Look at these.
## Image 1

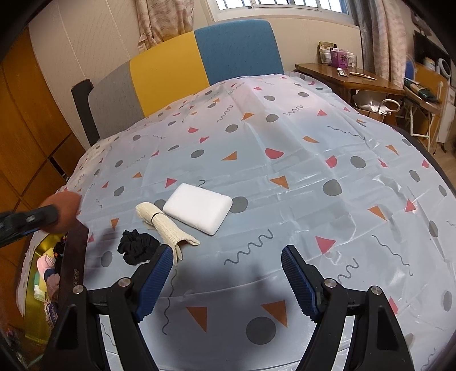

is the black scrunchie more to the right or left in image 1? left
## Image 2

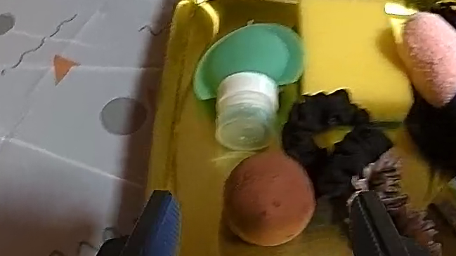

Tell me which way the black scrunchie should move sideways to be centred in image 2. left
